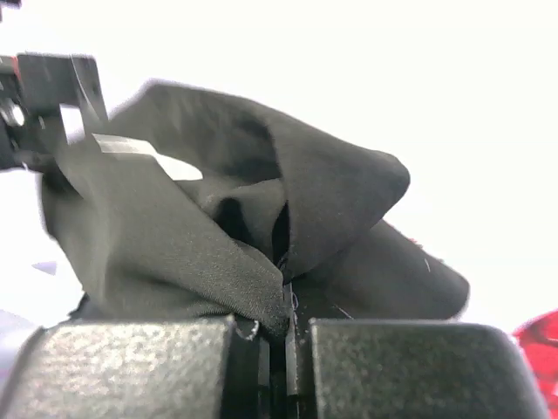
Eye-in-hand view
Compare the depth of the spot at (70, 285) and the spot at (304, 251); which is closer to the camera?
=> Of the spot at (70, 285) and the spot at (304, 251), the camera is closer to the spot at (304, 251).
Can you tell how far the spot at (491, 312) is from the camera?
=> From the lens, the spot at (491, 312) is about 712 mm away.
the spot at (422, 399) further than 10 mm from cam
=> yes
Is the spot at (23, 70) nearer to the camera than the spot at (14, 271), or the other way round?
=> Looking at the spot at (14, 271) and the spot at (23, 70), the camera sits closer to the spot at (23, 70).
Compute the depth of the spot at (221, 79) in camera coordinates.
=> The camera is separated from the spot at (221, 79) by 723 mm.
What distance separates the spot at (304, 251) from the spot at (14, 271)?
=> The segment joining the spot at (304, 251) and the spot at (14, 271) has a length of 644 mm.
